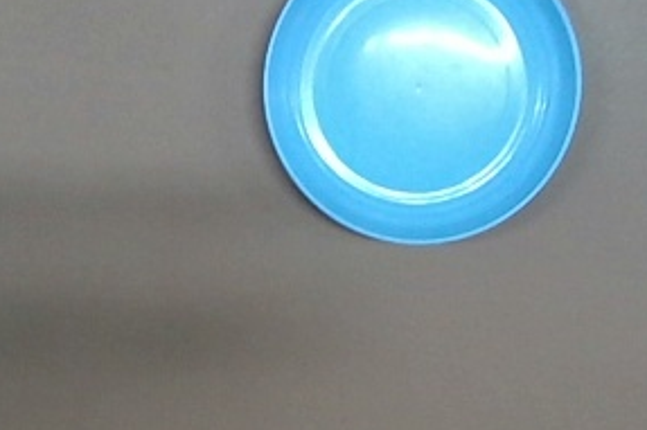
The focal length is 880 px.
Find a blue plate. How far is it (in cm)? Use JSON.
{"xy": [420, 75], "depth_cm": 55.7}
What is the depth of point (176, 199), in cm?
57.5
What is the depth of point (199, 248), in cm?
58.0
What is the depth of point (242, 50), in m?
0.56
